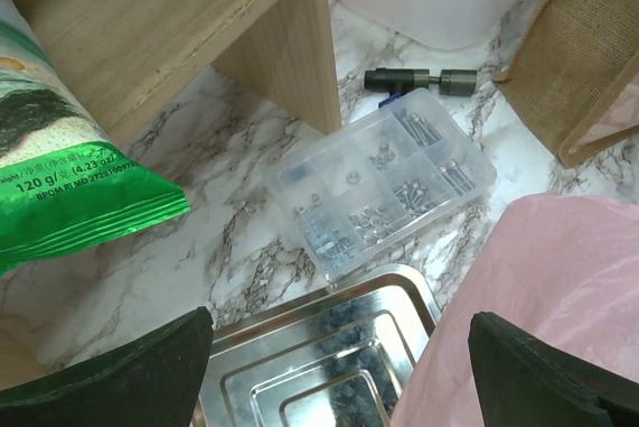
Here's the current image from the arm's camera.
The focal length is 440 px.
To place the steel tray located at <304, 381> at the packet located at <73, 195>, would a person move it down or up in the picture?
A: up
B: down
A: up

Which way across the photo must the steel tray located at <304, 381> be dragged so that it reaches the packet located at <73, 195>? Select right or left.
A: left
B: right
A: left

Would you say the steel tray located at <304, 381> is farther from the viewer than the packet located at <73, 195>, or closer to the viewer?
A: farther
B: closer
A: farther

